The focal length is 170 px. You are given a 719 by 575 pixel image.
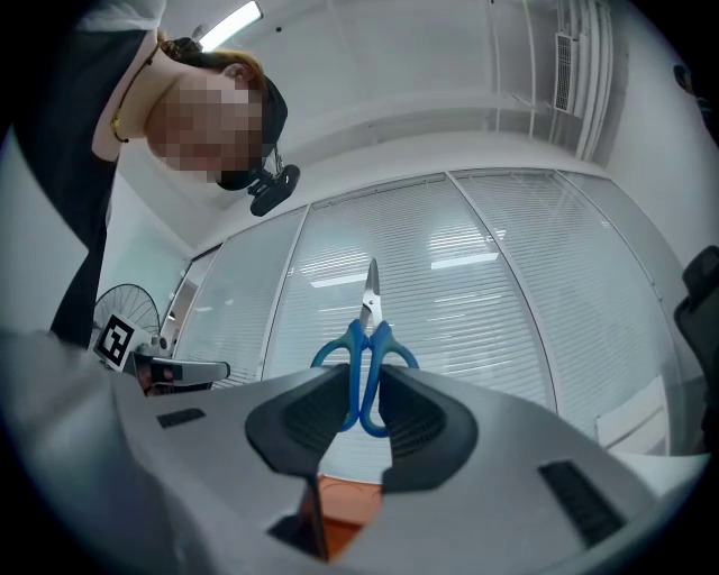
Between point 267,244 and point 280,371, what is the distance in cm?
93.7

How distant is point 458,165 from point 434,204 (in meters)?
0.566

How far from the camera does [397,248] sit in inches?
31.63

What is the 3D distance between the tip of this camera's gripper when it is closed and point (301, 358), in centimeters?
63.4

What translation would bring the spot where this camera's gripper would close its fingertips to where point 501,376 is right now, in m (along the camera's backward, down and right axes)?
(-0.306, 0.238, 0.438)

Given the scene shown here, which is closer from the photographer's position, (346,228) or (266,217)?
(346,228)

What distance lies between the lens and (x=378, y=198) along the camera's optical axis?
1.102 meters

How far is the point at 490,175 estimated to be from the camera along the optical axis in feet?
3.039

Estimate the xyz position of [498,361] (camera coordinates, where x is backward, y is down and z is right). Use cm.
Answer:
(-44.1, 24.7, 43.1)

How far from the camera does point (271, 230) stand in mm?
1256

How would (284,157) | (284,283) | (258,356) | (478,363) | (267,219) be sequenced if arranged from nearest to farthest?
(478,363) → (258,356) → (284,283) → (267,219) → (284,157)

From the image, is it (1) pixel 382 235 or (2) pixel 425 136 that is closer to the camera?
(1) pixel 382 235

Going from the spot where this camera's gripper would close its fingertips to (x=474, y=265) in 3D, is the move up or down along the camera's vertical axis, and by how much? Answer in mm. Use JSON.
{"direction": "up", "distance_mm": 135}

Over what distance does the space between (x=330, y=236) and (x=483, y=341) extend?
931 millimetres

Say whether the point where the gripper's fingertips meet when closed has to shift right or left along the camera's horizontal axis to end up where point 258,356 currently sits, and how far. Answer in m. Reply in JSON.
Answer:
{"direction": "left", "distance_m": 0.486}

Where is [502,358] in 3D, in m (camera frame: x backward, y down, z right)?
(-0.439, 0.241, 0.448)

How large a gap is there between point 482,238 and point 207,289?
6.520 feet

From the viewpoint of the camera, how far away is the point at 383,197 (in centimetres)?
109.2

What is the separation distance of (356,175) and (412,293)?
48.16 inches

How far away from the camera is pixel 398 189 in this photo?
110.5cm

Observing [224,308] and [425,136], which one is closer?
[224,308]

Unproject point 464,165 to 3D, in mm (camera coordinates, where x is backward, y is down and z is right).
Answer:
(-1030, -915, 757)

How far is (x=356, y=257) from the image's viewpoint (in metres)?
0.845

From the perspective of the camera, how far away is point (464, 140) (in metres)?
1.298

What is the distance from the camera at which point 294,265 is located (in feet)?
3.076

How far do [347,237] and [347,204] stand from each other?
1.233 feet

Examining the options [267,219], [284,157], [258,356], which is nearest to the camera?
[258,356]
